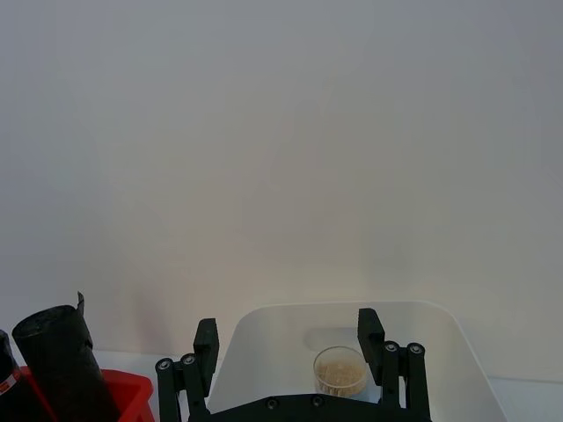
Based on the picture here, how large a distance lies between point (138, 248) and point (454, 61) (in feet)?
1.153

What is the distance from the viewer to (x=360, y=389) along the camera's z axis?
11.58 inches

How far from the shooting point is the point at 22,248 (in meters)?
0.431

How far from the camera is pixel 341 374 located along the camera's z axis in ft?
1.029

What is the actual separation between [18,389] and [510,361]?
1.595 feet

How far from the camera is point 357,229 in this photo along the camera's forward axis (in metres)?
0.320

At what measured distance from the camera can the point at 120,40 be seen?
29.4 centimetres

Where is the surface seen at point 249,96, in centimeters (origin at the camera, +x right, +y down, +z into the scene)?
(-2.5, -9.6, 28.9)

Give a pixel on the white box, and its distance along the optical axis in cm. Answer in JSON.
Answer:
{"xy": [265, 328], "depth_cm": 34.1}

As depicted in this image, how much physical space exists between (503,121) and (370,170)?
0.334 feet

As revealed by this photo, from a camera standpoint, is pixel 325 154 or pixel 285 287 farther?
pixel 285 287

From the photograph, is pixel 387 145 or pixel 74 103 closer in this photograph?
pixel 387 145

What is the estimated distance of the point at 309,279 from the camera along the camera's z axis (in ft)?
1.169

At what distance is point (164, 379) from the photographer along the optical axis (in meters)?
0.125

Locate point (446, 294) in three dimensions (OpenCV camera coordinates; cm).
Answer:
(15.9, 8.0, 32.9)

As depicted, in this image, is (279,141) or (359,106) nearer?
(359,106)

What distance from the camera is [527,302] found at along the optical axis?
31.3 centimetres

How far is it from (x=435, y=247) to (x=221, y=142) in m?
0.214
